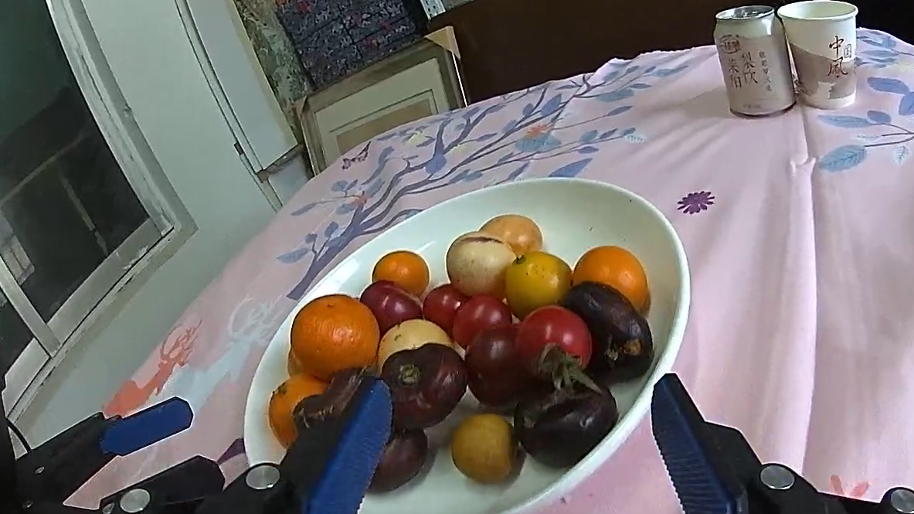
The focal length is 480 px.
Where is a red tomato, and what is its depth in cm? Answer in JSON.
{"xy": [483, 311], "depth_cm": 23.4}
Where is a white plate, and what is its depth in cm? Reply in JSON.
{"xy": [440, 506], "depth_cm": 17.8}
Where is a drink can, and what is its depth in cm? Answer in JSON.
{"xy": [749, 35], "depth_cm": 32.5}
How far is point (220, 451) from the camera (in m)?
0.264
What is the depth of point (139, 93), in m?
1.002
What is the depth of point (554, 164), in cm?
42.8
